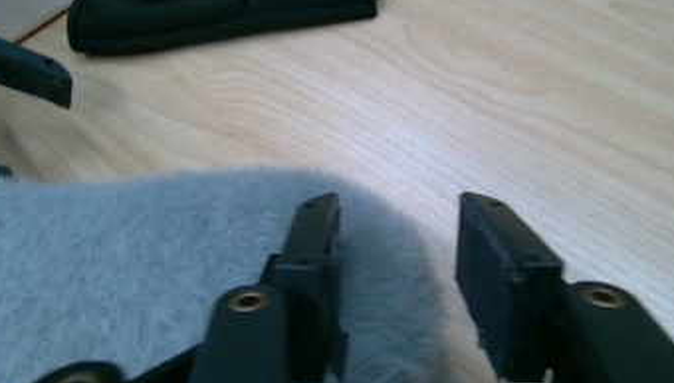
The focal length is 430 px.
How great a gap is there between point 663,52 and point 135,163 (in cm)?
23.5

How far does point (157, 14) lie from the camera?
239mm

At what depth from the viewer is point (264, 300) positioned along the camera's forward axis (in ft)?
0.228

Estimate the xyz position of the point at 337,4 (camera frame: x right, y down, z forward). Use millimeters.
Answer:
(1, -93, 217)

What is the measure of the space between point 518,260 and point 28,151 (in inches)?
9.85

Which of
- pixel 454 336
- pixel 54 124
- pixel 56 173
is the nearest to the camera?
pixel 454 336

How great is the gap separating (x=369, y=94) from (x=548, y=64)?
0.077 m

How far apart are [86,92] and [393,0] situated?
174 mm

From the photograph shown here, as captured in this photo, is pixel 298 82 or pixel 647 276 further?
pixel 298 82

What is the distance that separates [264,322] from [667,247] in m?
0.135

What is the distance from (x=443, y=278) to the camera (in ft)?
0.447

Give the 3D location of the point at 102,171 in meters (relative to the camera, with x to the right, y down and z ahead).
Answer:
(-0.111, -0.009, 0.210)

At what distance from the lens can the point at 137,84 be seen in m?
0.238

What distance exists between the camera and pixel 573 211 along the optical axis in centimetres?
14.5

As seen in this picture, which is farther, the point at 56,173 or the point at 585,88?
the point at 56,173

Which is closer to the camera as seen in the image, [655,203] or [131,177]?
[655,203]

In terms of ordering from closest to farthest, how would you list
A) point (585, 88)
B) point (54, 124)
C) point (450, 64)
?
point (585, 88) < point (450, 64) < point (54, 124)

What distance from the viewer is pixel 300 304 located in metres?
0.073

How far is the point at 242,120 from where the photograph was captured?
0.670 ft

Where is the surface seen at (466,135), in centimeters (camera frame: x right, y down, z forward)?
(5.2, -2.2, 17.0)

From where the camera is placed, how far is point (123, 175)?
205 millimetres

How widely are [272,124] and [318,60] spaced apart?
0.042m

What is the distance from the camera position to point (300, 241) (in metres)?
0.082
